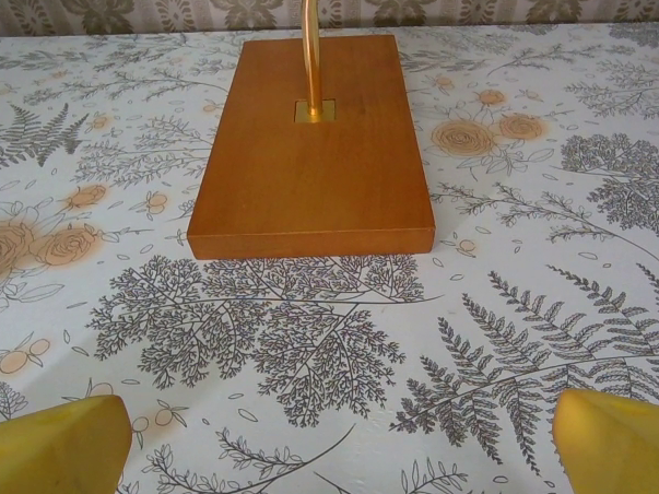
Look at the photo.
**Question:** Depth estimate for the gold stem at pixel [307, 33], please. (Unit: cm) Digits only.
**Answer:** 23.3

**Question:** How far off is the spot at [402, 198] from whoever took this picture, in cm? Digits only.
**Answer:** 21.7

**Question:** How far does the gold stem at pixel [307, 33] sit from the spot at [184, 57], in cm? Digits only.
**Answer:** 18.3

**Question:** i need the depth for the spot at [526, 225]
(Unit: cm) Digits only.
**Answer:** 22.4

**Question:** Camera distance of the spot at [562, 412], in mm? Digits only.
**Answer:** 90

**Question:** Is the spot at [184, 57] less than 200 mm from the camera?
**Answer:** no

